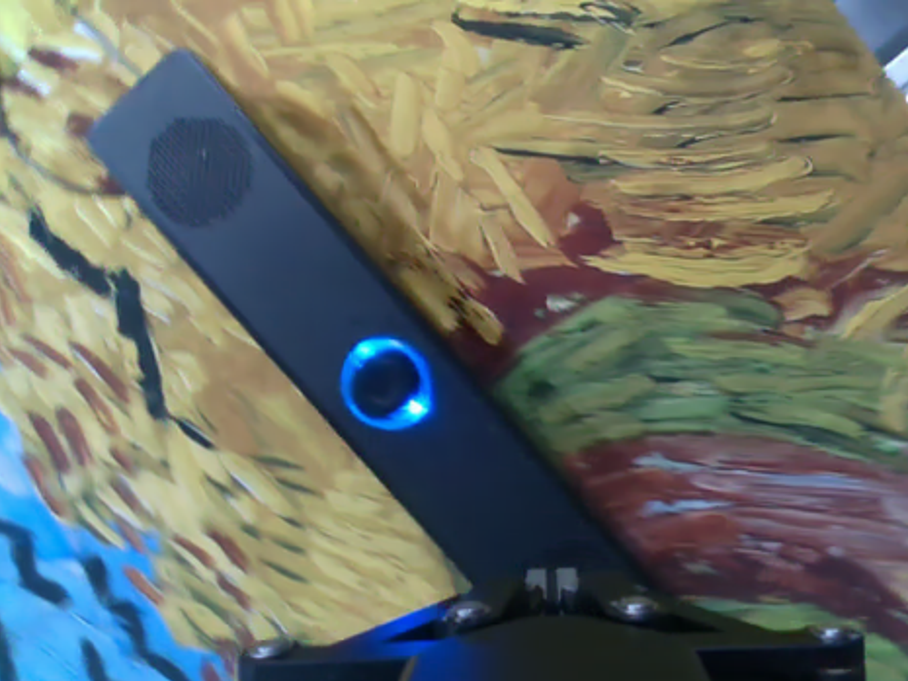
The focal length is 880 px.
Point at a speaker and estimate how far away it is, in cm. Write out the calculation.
Position in the image: (299, 283)
Edge pixels: (308, 398), (413, 307)
Span in the image = sqrt((413 - 308)^2 + (398 - 307)^2) = 139 px
Physical span ≈ 5.6 cm
Distance = focal length * physical span / span in the image = 880 * 5.6 / 139 = 35.5 cm
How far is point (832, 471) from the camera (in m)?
0.419
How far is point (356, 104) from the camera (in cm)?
41.5
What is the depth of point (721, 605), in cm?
41.6
